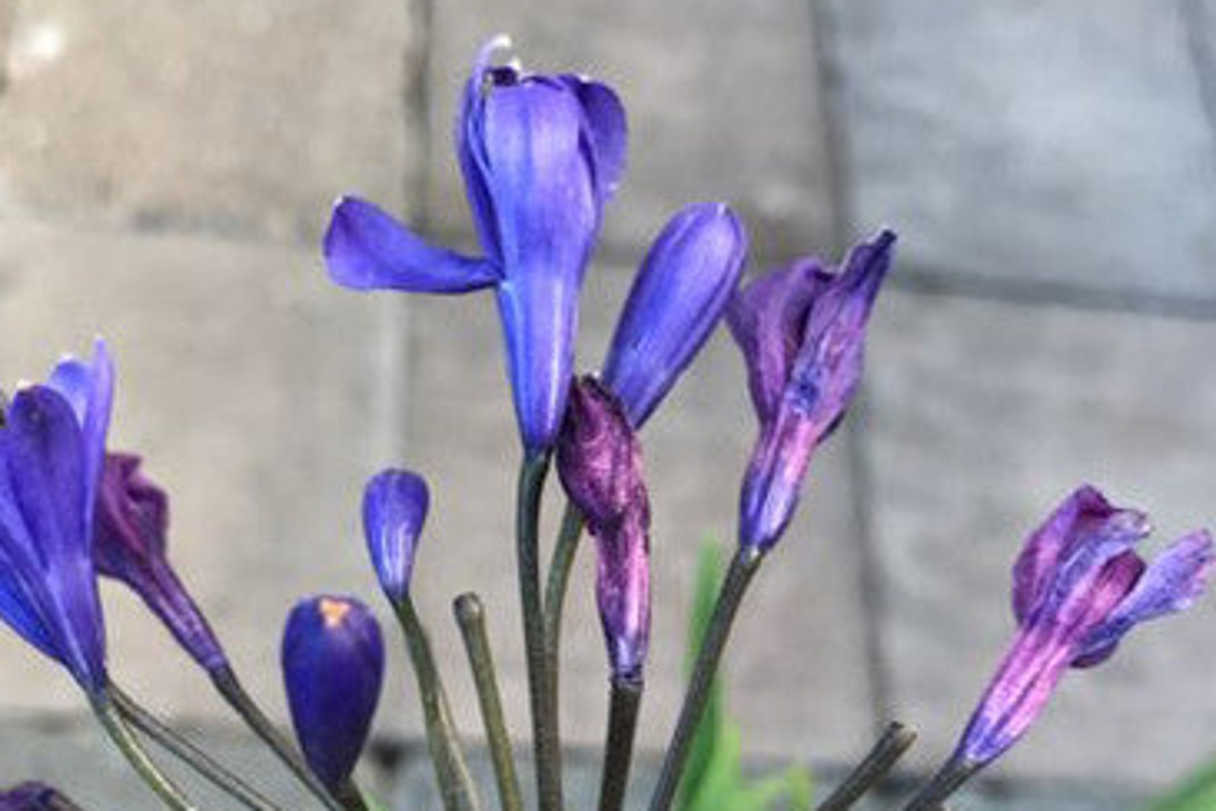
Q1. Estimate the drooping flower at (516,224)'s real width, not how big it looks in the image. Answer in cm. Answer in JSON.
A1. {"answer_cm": 3}

